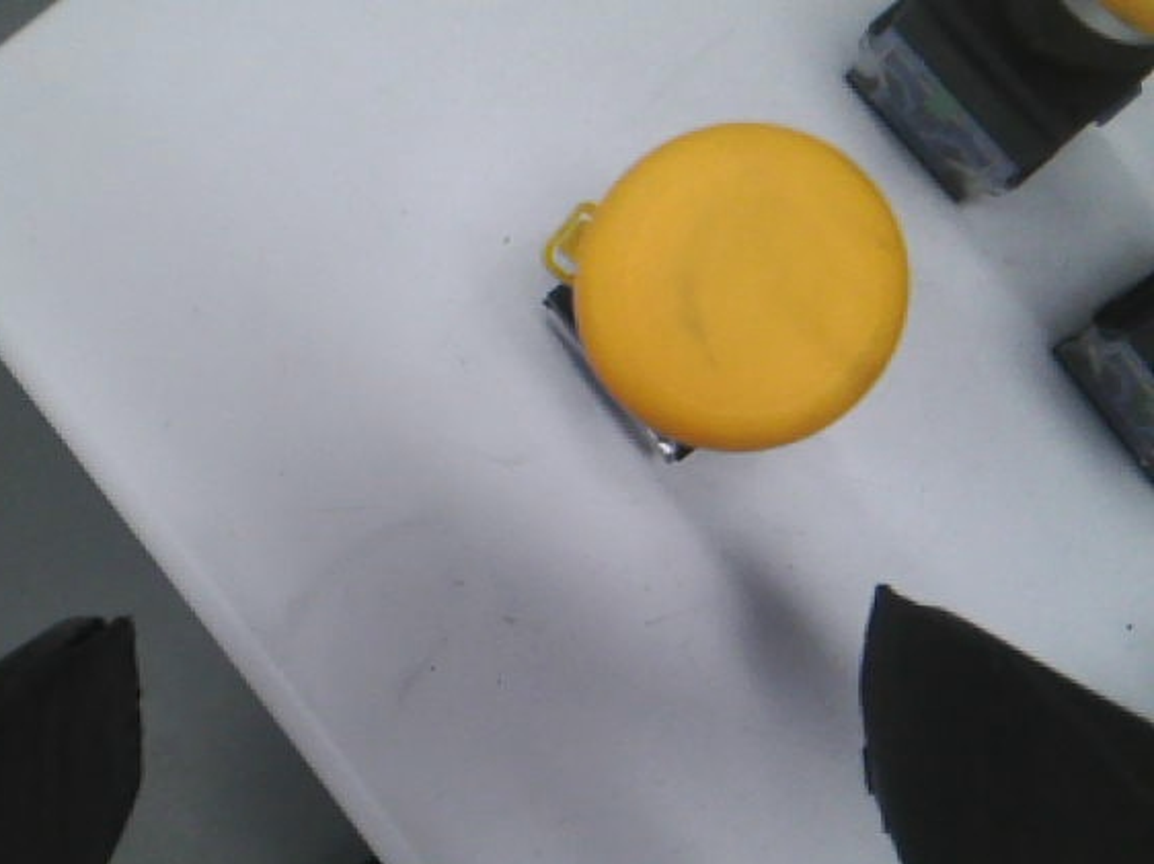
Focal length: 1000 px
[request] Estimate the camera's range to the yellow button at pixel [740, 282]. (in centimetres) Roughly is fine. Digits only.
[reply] 11
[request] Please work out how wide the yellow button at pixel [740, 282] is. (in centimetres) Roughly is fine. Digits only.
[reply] 4
